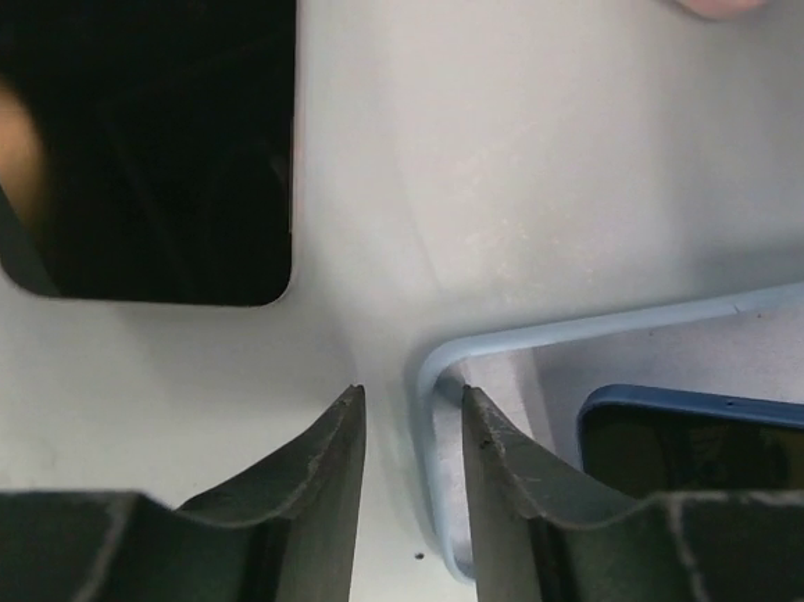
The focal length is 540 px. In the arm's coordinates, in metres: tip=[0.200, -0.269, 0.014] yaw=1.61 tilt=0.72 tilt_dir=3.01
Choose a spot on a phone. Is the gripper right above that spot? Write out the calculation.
Phone: pixel (647, 440)
Spot straight below the gripper: (410, 395)
Gap right in the image: about 0.053 m
Gap up in the image: about -0.003 m
Image right, in the arm's axes = (cos(yaw), sin(yaw)) = (cos(1.61), sin(1.61)) = (-0.039, 0.999)
Image up, in the arm's axes = (-sin(yaw), cos(yaw)) = (-0.999, -0.039)
Move = gap right * image right + gap up * image up = 0.053 * (-0.039, 0.999) + (-0.003) * (-0.999, -0.039) = (0.001, 0.053) m
Target = tip + move = (0.200, -0.269) + (0.001, 0.053) = (0.201, -0.216) m
Distance to move = sqrt(0.001^2 + 0.053^2) = 0.053 m
Lined up (within 0.02 m)? 0.053 >= 0.02, so no
